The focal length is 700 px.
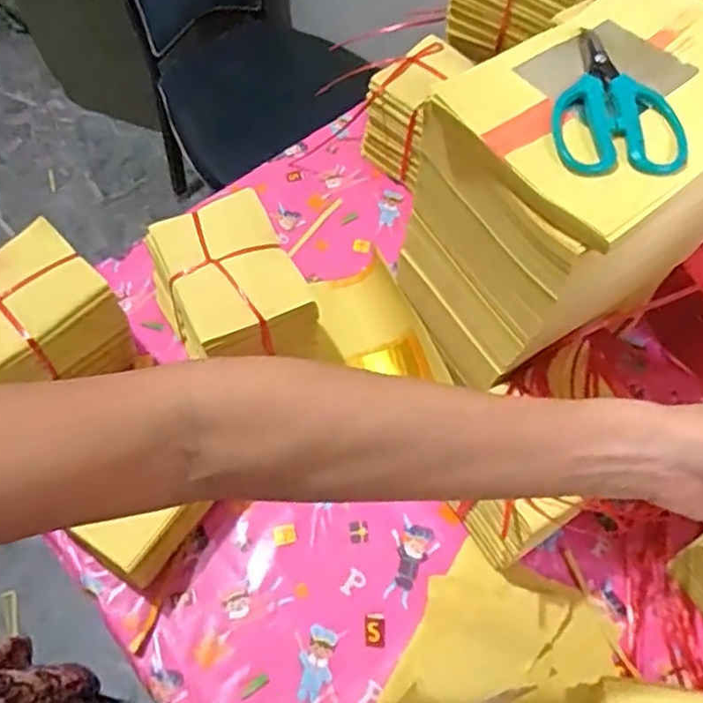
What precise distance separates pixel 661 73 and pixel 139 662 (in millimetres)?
644

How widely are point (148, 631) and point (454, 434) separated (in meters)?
0.45

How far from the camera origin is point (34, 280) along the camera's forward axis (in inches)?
26.60

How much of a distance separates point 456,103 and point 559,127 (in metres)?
0.07

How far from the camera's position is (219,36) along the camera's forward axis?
154.4 centimetres

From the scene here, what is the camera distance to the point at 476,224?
53.4 centimetres

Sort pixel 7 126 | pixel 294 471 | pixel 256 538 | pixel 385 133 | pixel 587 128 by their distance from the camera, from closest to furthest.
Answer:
pixel 294 471 < pixel 587 128 < pixel 256 538 < pixel 385 133 < pixel 7 126

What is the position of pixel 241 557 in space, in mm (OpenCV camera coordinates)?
(-104, 192, 696)

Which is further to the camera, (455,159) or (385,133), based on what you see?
(385,133)

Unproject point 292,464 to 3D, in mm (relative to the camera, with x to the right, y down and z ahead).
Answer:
(-27, 50, 329)

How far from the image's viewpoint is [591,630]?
666 mm

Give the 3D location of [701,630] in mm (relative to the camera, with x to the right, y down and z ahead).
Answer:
(325, 254, 678)

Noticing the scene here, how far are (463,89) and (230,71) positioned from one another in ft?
4.41

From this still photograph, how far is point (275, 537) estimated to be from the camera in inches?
27.71

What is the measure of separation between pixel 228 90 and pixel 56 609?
3.911 ft

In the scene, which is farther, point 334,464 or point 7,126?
point 7,126

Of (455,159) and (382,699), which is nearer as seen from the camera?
(455,159)

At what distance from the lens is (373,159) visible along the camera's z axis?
911mm

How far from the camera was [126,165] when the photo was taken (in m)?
1.96

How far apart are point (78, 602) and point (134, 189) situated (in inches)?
39.99

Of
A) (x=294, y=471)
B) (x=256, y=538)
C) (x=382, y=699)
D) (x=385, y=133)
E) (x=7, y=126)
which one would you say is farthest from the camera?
(x=7, y=126)

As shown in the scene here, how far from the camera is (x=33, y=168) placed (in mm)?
1866

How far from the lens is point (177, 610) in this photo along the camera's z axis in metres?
0.67
